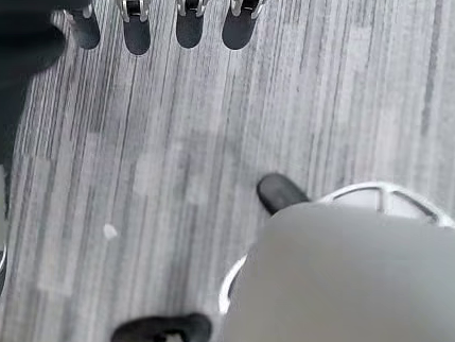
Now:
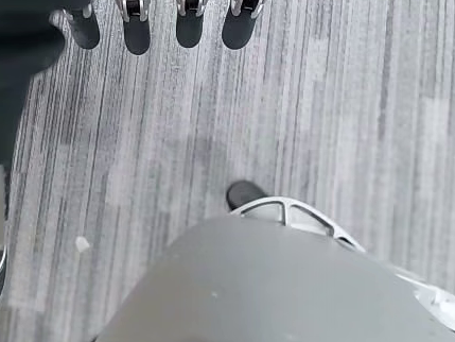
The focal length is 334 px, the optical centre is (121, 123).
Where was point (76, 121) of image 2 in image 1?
[106, 109]
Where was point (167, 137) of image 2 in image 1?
[196, 127]
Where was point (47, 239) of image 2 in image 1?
[75, 225]
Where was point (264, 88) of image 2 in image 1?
[301, 79]
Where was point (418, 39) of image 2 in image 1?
out of view
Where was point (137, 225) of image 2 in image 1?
[165, 215]
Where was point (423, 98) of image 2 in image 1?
out of view
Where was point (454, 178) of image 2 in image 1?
out of view
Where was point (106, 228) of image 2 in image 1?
[133, 217]
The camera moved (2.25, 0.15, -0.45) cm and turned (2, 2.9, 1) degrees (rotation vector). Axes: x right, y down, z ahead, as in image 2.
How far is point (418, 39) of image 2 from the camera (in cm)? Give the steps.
Same point in image 1: out of view, so can't triangulate
Depth by eye ≈ 57.0 cm
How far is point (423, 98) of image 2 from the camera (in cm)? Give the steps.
Same point in image 1: out of view, so can't triangulate
Depth by eye ≈ 56.0 cm
